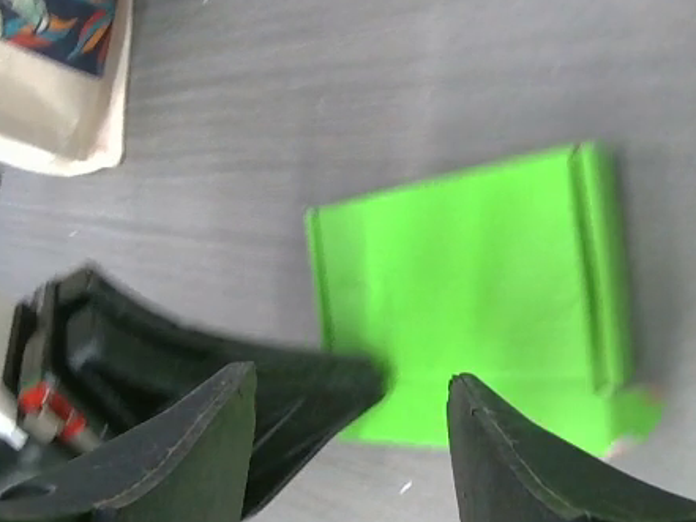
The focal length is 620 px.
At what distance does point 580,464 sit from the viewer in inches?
3.33

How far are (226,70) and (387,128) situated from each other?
121mm

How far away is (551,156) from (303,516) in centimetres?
22.4

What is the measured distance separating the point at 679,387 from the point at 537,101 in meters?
0.117

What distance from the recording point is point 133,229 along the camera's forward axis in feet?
1.375

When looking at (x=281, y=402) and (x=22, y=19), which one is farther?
(x=22, y=19)

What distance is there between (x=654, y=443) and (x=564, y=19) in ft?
0.518

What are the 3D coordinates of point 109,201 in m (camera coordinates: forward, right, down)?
(0.437, -0.166, -0.041)

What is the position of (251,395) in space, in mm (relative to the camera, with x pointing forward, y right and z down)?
(142, -22, 31)

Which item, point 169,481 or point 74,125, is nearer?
point 169,481

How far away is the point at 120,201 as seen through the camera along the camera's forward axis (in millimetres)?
428

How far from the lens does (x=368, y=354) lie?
0.851 ft

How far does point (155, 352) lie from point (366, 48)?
0.173m

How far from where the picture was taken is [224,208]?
1.177 feet

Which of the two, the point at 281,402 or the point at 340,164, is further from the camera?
the point at 340,164

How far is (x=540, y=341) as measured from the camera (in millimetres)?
211

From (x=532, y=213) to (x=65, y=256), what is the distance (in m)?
0.389

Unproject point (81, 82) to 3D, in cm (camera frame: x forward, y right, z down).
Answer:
(39.4, -16.6, -11.0)

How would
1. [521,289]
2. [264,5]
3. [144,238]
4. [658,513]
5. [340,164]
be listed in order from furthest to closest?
[144,238] → [264,5] → [340,164] → [521,289] → [658,513]

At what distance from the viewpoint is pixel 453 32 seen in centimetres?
26.3

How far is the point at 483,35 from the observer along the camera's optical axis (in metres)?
0.254

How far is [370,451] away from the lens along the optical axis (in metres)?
0.292

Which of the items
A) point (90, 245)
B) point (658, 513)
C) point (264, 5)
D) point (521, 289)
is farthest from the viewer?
point (90, 245)
